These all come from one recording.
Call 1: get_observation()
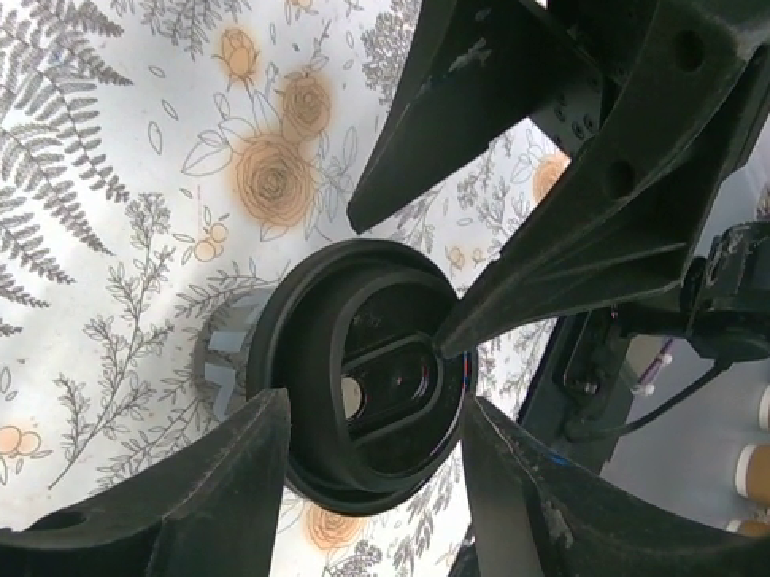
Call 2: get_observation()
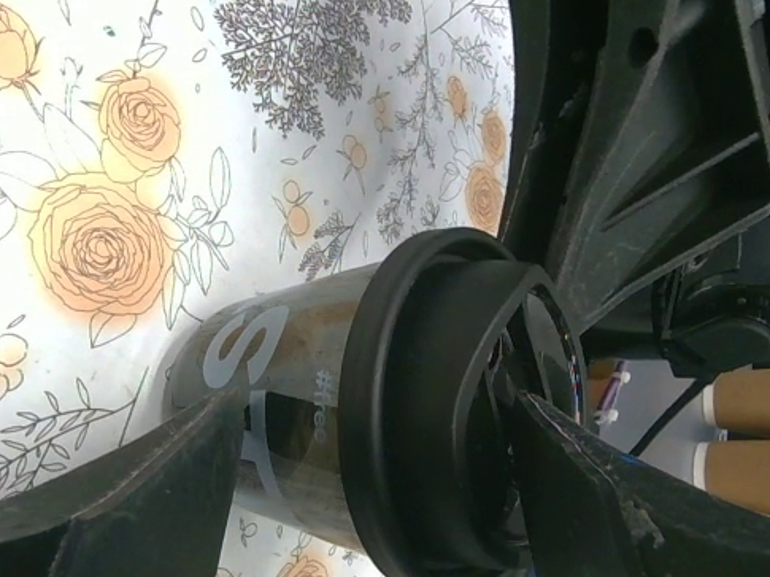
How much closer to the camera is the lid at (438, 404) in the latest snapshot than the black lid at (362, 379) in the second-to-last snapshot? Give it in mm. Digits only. 75
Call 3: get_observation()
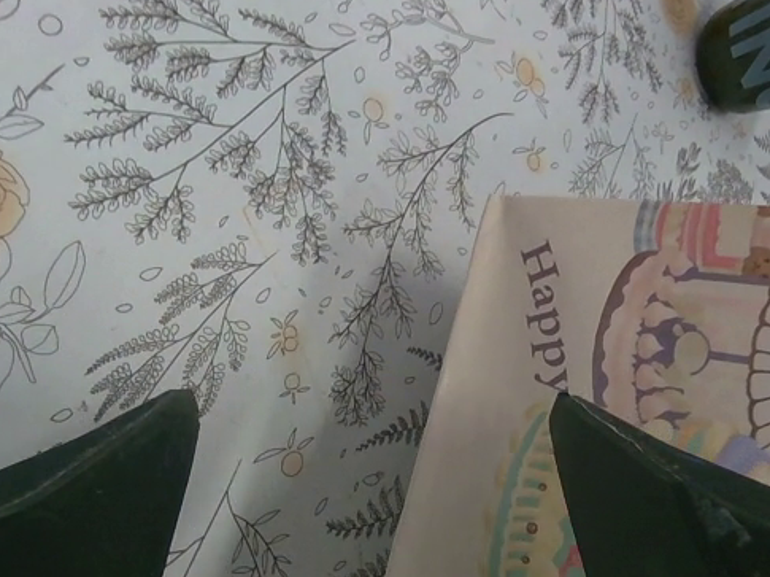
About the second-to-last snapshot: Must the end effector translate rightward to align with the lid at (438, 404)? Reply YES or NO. YES
